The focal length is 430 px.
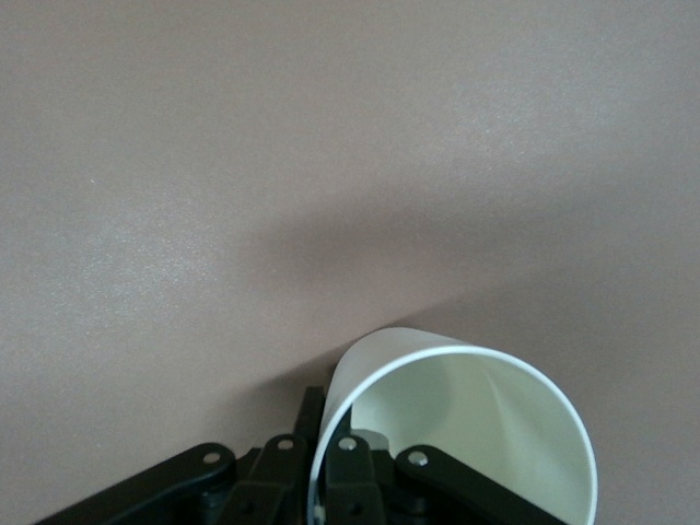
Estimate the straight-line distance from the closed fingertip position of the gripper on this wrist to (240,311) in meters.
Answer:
0.060

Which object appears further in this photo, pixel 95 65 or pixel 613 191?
pixel 613 191

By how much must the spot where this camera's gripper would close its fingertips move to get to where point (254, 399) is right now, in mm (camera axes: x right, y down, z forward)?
(-32, -5, 18)

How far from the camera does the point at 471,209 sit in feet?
0.627

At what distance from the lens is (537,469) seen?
14.6 cm

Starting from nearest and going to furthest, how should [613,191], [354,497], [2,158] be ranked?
[354,497] < [2,158] < [613,191]

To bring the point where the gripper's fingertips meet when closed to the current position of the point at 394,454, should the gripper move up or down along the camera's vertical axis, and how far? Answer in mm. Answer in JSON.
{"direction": "down", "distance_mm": 23}

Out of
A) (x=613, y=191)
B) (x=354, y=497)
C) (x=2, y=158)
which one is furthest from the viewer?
(x=613, y=191)

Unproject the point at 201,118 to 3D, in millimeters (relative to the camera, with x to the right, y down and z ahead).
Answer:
(-63, -62, 177)

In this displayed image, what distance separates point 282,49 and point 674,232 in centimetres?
20.2

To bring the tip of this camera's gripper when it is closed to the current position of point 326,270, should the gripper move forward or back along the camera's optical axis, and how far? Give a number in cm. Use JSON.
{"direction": "forward", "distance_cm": 2.0}

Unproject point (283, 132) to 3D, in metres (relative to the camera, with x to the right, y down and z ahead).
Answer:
(-0.030, -0.057, 0.181)

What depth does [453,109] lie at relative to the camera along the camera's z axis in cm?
18.9

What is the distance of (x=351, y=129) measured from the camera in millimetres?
184

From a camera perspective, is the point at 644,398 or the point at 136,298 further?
the point at 644,398

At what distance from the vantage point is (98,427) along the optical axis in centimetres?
17.5

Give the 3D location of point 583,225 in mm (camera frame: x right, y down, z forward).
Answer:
(108, -19, 198)

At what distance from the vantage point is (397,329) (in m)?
0.183

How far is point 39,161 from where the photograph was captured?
0.170 meters

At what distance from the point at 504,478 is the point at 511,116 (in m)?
0.153

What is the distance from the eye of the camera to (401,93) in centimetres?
18.6

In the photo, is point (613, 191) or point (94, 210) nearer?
point (94, 210)

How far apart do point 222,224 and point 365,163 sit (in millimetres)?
67

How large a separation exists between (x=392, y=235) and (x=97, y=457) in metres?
0.155

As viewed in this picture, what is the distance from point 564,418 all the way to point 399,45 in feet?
0.530

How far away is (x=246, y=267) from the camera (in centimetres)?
18.0
